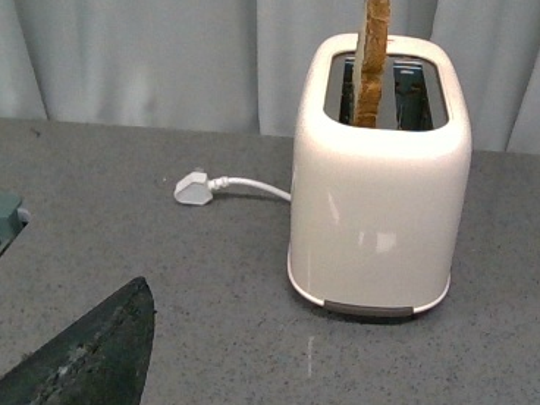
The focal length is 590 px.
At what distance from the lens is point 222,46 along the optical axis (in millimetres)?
678

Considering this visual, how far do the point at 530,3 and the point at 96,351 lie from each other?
0.629 meters

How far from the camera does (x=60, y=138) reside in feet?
2.397

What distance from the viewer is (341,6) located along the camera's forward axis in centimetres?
61.7

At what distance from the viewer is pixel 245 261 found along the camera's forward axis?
20.84 inches

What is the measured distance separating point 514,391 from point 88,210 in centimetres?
42.5

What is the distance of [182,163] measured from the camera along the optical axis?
2.210 feet

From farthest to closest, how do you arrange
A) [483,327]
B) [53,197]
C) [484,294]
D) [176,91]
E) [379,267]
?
[176,91]
[53,197]
[484,294]
[483,327]
[379,267]

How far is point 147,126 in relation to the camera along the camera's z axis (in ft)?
2.489

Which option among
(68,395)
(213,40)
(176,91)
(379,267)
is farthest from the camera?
(176,91)

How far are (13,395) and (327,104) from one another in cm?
36.6

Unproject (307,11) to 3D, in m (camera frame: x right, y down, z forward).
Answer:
(0.041, -0.207, 0.629)

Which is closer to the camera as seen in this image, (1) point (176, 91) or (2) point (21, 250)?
(2) point (21, 250)

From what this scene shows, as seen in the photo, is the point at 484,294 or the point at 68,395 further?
the point at 484,294

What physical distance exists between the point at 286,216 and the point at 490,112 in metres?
0.281

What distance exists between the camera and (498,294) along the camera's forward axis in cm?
48.8

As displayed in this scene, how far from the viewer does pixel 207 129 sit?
29.42 inches

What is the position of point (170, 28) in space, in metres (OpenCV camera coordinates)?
(-0.110, -0.197, 0.676)

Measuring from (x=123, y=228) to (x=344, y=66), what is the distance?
0.856 feet

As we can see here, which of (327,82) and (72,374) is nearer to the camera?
(72,374)

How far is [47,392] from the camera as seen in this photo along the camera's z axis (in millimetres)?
75

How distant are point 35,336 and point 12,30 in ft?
1.302

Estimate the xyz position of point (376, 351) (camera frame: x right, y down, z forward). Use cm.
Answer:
(8.1, 11.3, 44.1)
